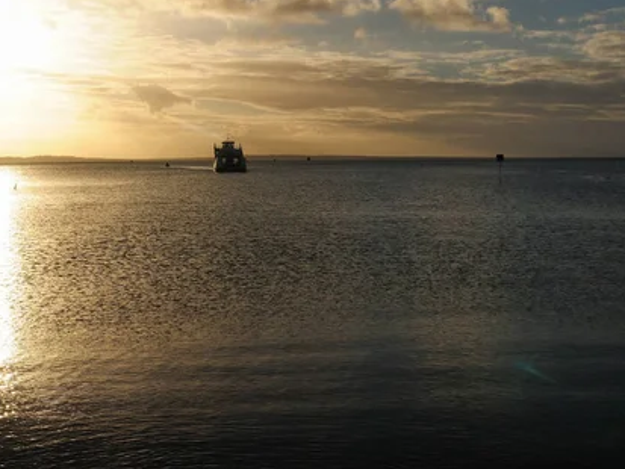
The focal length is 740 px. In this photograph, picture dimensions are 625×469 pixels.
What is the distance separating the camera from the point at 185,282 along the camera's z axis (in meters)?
43.3

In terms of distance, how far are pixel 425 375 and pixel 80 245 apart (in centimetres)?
4619

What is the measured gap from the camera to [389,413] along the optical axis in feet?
67.0

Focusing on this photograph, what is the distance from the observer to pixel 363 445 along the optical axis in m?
18.1

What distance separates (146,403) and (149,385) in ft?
5.98

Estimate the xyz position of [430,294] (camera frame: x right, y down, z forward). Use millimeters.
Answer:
(6078, 3084, 39010)

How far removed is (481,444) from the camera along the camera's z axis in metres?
18.3

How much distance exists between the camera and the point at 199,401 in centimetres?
2122

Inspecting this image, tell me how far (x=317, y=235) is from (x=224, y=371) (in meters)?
46.4

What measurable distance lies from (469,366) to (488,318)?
8.36m

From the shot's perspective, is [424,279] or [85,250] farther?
[85,250]

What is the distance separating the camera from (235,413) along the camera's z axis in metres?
20.2

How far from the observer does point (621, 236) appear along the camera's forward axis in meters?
69.3

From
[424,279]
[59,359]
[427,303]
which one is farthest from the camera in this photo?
[424,279]

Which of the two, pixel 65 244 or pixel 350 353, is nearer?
pixel 350 353

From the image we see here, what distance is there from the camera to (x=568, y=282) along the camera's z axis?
1702 inches

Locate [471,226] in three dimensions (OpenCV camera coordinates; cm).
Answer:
(1695, -92, 8072)

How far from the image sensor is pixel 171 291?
40201 millimetres

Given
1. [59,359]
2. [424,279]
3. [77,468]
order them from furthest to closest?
[424,279]
[59,359]
[77,468]

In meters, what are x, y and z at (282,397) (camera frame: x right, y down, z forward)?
(-0.90, 4.73, 21.70)

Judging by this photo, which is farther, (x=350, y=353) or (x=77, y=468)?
(x=350, y=353)

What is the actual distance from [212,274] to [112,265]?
29.1 feet

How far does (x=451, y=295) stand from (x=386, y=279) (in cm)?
584
